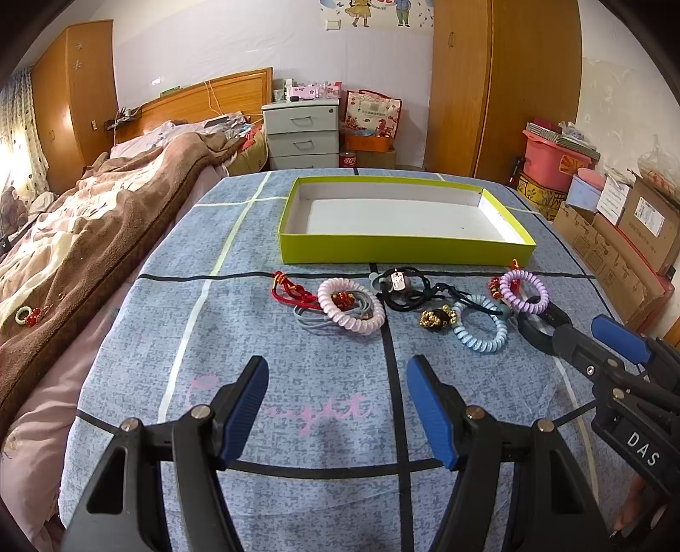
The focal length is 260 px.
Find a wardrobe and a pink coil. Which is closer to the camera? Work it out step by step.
Wardrobe: pixel (485, 116), depth ~ 77.3 cm
Pink coil: pixel (331, 286), depth ~ 20.3 cm
Compare the depths: 20.3 < 77.3
Closer to the camera: pink coil
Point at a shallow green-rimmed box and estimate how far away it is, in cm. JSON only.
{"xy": [336, 219], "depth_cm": 30.7}
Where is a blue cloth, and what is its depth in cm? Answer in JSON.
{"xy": [180, 338], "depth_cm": 18.2}
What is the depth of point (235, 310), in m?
0.207
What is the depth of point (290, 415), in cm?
14.7
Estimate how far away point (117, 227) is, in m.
0.449
